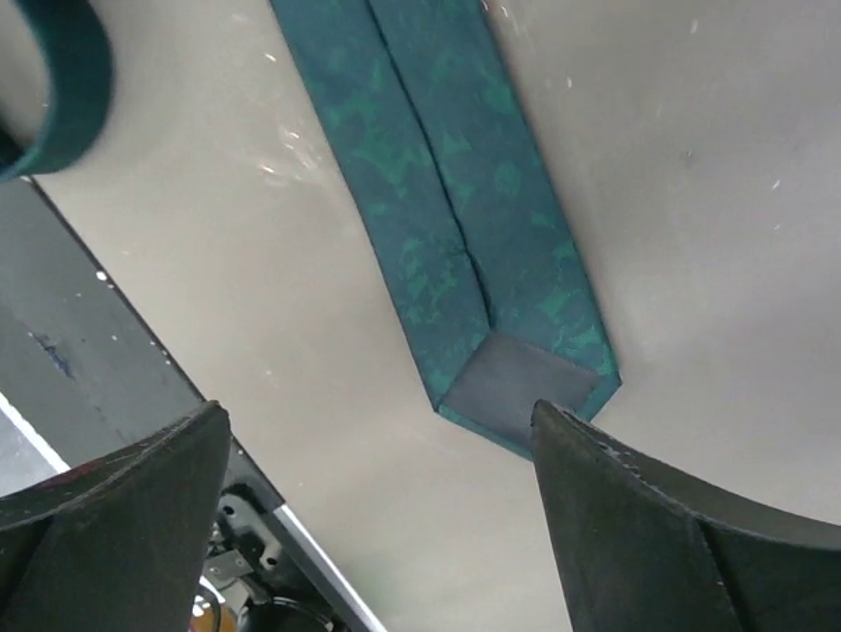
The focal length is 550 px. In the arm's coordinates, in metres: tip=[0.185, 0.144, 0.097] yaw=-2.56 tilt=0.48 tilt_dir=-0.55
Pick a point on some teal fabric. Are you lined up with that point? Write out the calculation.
Teal fabric: at (408, 84)
Going straight down, the gripper lands at: (428, 302)
Gap right in the picture ≈ -0.010 m
Gap up in the picture ≈ 0.081 m
Picture right, in the arm's axes = (cos(yaw), sin(yaw)) = (cos(-2.56), sin(-2.56)) = (-0.836, -0.549)
Picture up, in the arm's axes = (-sin(yaw), cos(yaw)) = (0.549, -0.836)
Move = gap right × picture right + gap up × picture up = -0.010 × (-0.836, -0.549) + 0.081 × (0.549, -0.836) = (0.053, -0.062) m
Goal = tip + move = (0.185, 0.144) + (0.053, -0.062) = (0.238, 0.082) m
Distance to move = √(0.053² + (-0.062)²) = 0.082 m
Lined up (within 0.02 m)? 0.082 ≥ 0.02, so no
